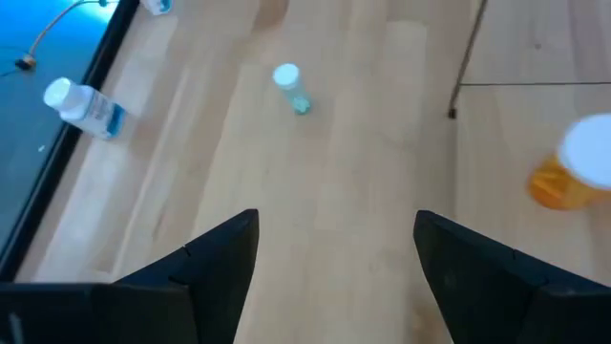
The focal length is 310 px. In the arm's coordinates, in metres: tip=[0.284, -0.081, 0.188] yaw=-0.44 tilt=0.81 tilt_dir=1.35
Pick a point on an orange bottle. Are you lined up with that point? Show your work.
Orange bottle: pixel (576, 177)
Going straight down, the gripper lands at: (367, 283)
Offset right in the image ≈ 0.127 m
Offset up in the image ≈ 0.043 m
Image right, in the arm's axes = (cos(yaw), sin(yaw)) = (cos(-0.44), sin(-0.44)) = (0.905, -0.426)
Image up, in the arm's axes = (-sin(yaw), cos(yaw)) = (0.426, 0.905)
Move = offset right × image right + offset up × image up = 0.127 × (0.905, -0.426) + 0.043 × (0.426, 0.905) = (0.133, -0.015) m
New position = tip + move = (0.284, -0.081) + (0.133, -0.015) = (0.417, -0.096) m
Distance to move = √(0.133² + (-0.015)²) = 0.134 m
Lined up (within 0.02 m)? 0.134 ≥ 0.02, so no
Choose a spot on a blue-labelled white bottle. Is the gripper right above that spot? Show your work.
Blue-labelled white bottle: pixel (85, 104)
Going straight down, the gripper lands at: (367, 283)
Offset right in the image ≈ -0.334 m
Offset up in the image ≈ 0.215 m
Image right, in the arm's axes = (cos(yaw), sin(yaw)) = (cos(-0.44), sin(-0.44)) = (0.905, -0.426)
Image up, in the arm's axes = (-sin(yaw), cos(yaw)) = (0.426, 0.905)
Move = offset right × image right + offset up × image up = -0.334 × (0.905, -0.426) + 0.215 × (0.426, 0.905) = (-0.211, 0.337) m
New position = tip + move = (0.284, -0.081) + (-0.211, 0.337) = (0.073, 0.256) m
Distance to move = √((-0.211)² + 0.337²) = 0.398 m
Lined up (within 0.02 m)? 0.398 ≥ 0.02, so no
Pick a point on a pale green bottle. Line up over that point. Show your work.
Pale green bottle: pixel (292, 88)
Going straight down, the gripper lands at: (367, 283)
Offset right in the image ≈ -0.059 m
Offset up in the image ≈ 0.186 m
Image right, in the arm's axes = (cos(yaw), sin(yaw)) = (cos(-0.44), sin(-0.44)) = (0.905, -0.426)
Image up, in the arm's axes = (-sin(yaw), cos(yaw)) = (0.426, 0.905)
Move = offset right × image right + offset up × image up = -0.059 × (0.905, -0.426) + 0.186 × (0.426, 0.905) = (0.026, 0.193) m
New position = tip + move = (0.284, -0.081) + (0.026, 0.193) = (0.310, 0.112) m
Distance to move = √(0.026² + 0.193²) = 0.195 m
Lined up before moving (within 0.02 m)? 0.195 ≥ 0.02, so no
